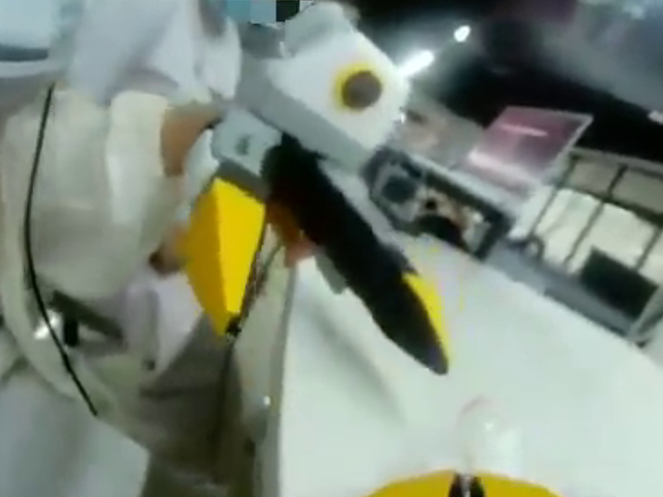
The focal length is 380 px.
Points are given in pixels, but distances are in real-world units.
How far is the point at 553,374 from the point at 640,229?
388.7 cm

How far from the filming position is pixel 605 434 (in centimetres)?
22.2

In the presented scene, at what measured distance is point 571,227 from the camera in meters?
3.912

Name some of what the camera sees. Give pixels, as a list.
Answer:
- black cable [46, 320]
- clear bag [487, 427]

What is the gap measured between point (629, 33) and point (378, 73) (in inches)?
29.45

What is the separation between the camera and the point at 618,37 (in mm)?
553

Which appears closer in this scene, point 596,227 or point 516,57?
point 516,57

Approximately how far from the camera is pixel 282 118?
195mm

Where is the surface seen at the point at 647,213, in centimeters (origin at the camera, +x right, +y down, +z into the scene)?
(311.3, -46.7, 292.6)

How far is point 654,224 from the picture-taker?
9.175 feet

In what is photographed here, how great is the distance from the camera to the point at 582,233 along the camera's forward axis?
371.9 centimetres

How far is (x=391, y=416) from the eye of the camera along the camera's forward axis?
0.163 meters

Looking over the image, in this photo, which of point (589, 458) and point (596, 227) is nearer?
point (589, 458)

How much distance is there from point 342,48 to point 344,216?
9.3 cm

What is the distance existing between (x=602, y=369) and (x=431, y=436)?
1.397ft

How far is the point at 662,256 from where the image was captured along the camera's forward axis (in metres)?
2.592

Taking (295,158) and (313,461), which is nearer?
(313,461)

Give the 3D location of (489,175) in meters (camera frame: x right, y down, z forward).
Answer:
(0.355, -0.177, 0.826)
